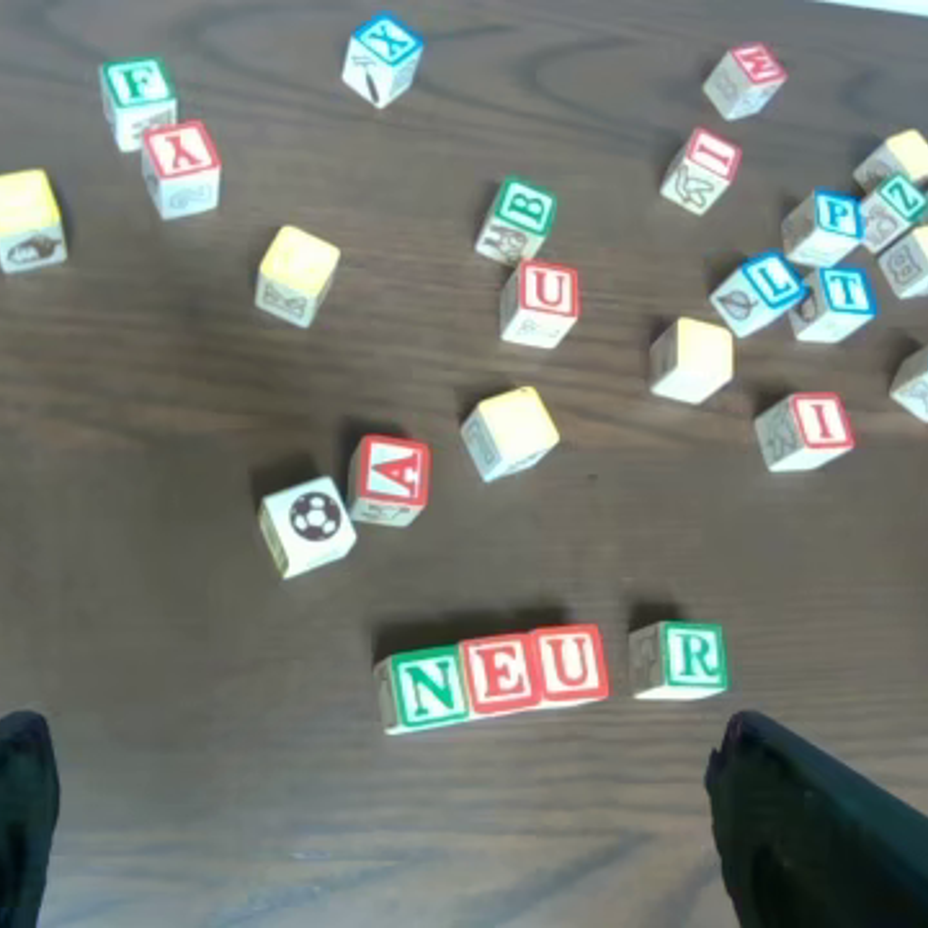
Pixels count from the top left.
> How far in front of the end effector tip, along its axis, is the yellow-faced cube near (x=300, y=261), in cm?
Around 31.7 cm to go.
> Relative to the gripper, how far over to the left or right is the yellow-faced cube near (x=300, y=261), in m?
Around 0.036 m to the left.
